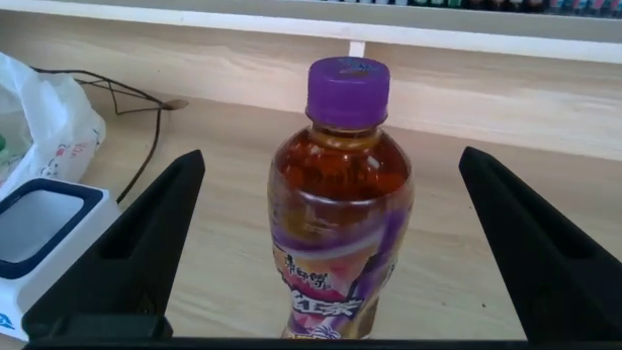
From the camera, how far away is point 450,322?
0.870ft

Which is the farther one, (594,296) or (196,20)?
(196,20)

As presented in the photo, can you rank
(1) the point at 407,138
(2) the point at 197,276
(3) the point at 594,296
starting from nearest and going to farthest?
(3) the point at 594,296
(2) the point at 197,276
(1) the point at 407,138

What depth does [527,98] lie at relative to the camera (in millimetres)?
424

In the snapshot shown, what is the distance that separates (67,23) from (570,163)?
854 mm

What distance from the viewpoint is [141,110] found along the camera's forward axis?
0.567m

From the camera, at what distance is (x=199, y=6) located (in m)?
0.425

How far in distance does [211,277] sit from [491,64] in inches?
16.03

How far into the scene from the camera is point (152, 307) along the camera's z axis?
0.260ft

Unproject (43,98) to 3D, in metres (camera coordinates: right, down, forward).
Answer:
(-0.328, -0.094, 0.403)

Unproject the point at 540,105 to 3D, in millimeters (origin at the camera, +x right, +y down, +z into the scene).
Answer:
(296, -90, 424)

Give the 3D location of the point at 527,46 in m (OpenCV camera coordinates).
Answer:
(0.211, -0.126, 0.320)

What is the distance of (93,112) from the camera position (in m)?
0.460

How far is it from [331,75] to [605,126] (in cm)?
49.0

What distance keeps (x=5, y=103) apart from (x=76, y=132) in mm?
129

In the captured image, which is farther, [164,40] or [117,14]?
[164,40]

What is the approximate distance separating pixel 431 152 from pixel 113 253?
1.428ft

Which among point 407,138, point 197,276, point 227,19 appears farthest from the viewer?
point 407,138

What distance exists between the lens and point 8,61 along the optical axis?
391 millimetres

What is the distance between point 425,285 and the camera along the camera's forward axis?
292 mm

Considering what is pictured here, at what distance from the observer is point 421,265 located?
308 millimetres

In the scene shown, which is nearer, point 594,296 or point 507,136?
point 594,296

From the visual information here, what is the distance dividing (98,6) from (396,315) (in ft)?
1.743
